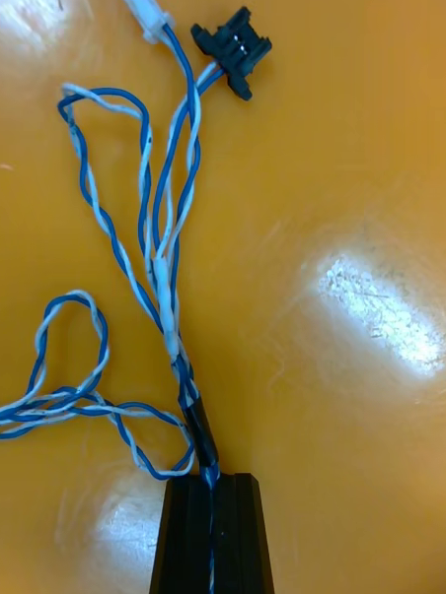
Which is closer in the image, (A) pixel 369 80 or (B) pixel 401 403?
(A) pixel 369 80

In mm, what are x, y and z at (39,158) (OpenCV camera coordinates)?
(-37, -28, 78)

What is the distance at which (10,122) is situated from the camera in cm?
7.5

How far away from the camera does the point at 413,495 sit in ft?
0.383

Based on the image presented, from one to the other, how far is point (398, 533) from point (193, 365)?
0.284 feet

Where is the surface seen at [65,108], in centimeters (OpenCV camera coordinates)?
(-3.2, -3.8, 7.7)

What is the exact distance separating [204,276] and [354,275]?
37 millimetres

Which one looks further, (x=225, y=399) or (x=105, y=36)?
(x=225, y=399)

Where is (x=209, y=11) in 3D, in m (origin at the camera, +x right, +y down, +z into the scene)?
(-0.003, -0.057, 0.076)

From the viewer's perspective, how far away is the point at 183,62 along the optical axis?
7.6 centimetres

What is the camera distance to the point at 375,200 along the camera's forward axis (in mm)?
91

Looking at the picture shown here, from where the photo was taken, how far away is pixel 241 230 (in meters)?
0.088

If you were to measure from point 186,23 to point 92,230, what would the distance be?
0.046 metres

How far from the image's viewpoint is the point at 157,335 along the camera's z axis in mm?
92

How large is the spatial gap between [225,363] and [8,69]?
0.076 metres

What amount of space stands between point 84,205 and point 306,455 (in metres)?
0.086

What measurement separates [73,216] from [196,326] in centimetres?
3.7

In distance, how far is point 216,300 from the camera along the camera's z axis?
9.1 centimetres

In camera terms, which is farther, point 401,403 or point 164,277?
point 401,403

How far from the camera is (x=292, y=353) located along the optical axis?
98 millimetres

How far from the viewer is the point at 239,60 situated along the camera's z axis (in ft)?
0.253
